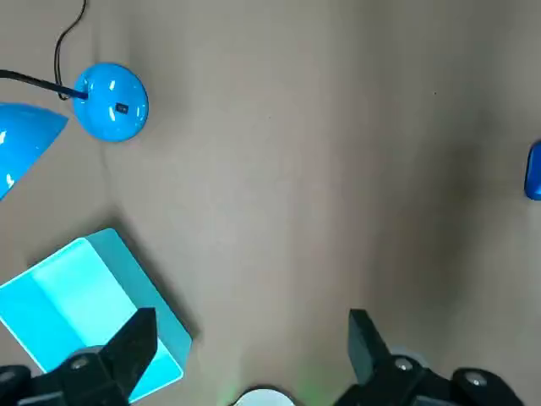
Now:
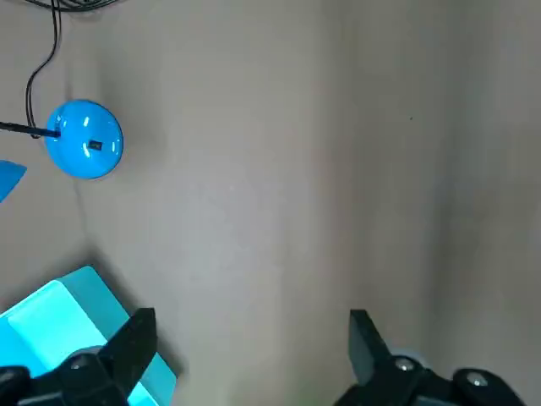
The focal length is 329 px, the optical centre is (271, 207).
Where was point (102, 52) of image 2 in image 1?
[131, 15]
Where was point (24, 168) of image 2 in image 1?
[66, 120]
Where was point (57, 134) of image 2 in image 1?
[85, 96]
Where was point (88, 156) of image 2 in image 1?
[113, 119]
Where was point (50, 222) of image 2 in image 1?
[75, 184]
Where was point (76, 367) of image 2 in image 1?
on the gripper
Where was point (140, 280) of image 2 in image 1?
[161, 244]
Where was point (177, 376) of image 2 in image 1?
[193, 339]
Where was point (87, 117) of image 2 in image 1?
[113, 81]
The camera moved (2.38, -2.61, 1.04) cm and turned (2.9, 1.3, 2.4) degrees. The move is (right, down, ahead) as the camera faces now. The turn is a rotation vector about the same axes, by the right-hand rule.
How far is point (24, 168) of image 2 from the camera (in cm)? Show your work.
In image 1: (66, 120)
Lens distortion: small
Corrected for the turn = (66, 120) rotated by (-2.9, -1.3, -2.4) degrees = (55, 145)
Shift in x = 55 - 24 = 31 px
Pixels from centre = 55 - 271 = -216 px
Depth = (focal length × move right - pixels from centre × move ahead) / shift = (329 × 2.38 - (-216) × 1.04) / 31 = (783.02 - (-224.64)) / 31 = 1007.66 / 31 = 32.5 cm
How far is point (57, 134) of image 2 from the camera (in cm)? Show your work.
In image 1: (85, 96)
Lens distortion: small
Corrected for the turn = (85, 96) rotated by (-2.9, -1.3, -2.4) degrees = (74, 121)
Shift in x = 74 - 57 = 17 px
Pixels from centre = 74 - 271 = -197 px
Depth = (focal length × move right - pixels from centre × move ahead) / shift = (329 × 2.38 - (-197) × 1.04) / 17 = (783.02 - (-204.88)) / 17 = 987.9 / 17 = 58.1 cm
